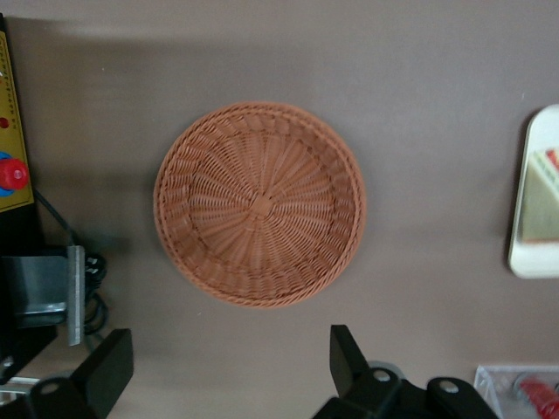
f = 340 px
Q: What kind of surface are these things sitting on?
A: They are sitting on a plain, smooth grey surface.
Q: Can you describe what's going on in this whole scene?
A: A round, empty wicker basket sits in the middle of a plain grey surface. On the left is a yellow panel with a red button beside some dark equipment and cables, and on the right a white tray holds a pale object. Black gripper parts show along the bottom, with a clear container holding something red in the lower right corner.
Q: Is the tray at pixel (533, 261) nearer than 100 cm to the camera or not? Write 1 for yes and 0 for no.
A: 1
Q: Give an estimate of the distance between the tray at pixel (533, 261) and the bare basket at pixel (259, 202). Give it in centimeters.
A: About 45.6 cm.
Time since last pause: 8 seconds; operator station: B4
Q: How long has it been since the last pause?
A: It has been 8 seconds since the last pause.
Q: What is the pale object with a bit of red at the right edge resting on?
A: A white tray.
